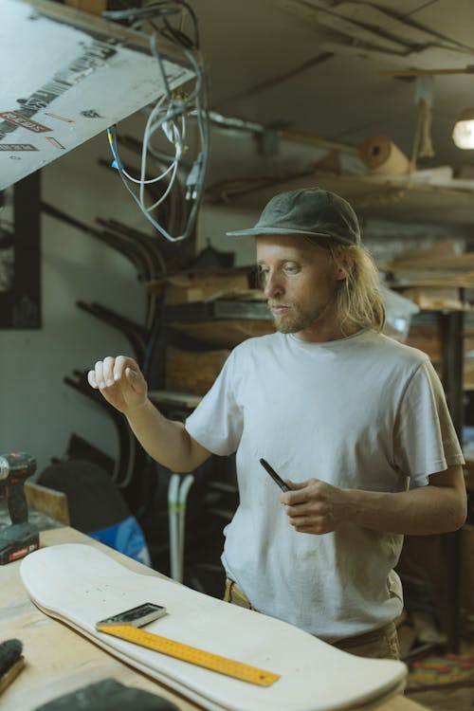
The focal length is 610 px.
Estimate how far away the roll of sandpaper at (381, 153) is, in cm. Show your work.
Edge pixels: (359, 157), (407, 157)
Real size ≈ 24.0 cm
Size in the image = 407 − 359 = 48 px
Distance from the camera = focal length × real size ÷ size in the image = 610 × 24.0 ÷ 48 = 305.0 cm
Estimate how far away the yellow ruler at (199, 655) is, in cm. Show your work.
Edge pixels: (98, 623), (273, 682)
Real size ≈ 30.8 cm
Size in the image = √((273 − 98)² + (682 − 623)²) = 185 px
Distance from the camera = focal length × real size ÷ size in the image = 610 × 30.8 ÷ 185 = 101.6 cm
